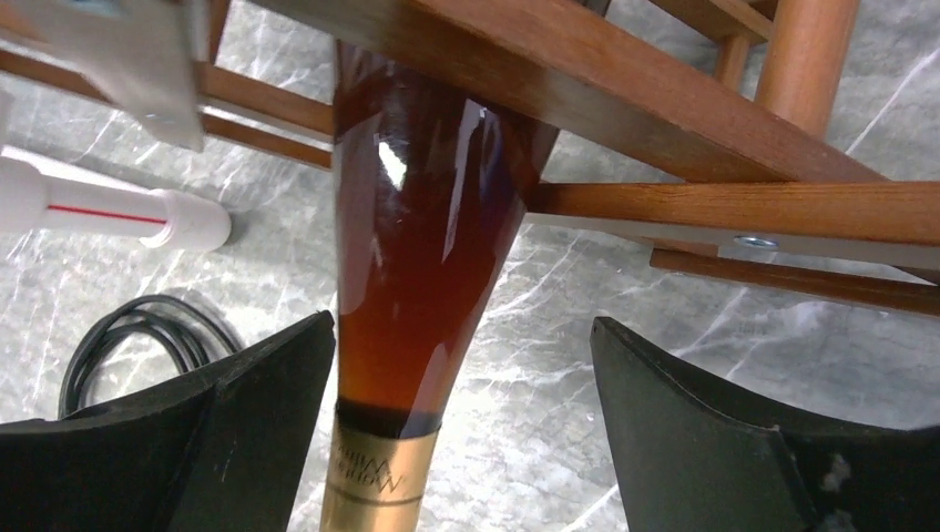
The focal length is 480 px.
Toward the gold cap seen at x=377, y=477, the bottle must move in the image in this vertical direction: down.
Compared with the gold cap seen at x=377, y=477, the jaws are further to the right in the image.
